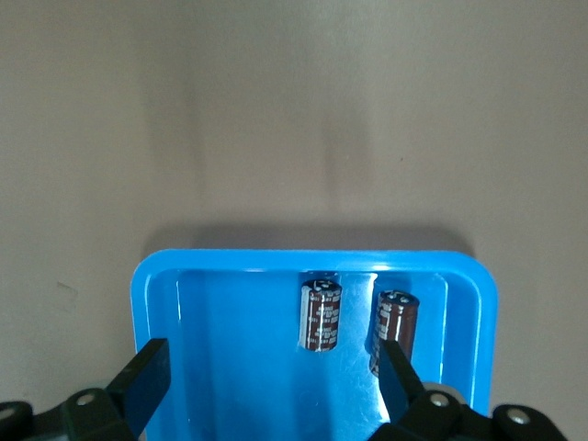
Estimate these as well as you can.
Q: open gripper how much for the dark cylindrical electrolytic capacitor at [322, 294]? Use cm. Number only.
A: 2.8
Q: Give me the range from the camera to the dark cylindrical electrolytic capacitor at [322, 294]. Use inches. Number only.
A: 9.9
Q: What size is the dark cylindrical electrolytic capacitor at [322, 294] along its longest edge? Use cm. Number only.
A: 5.2
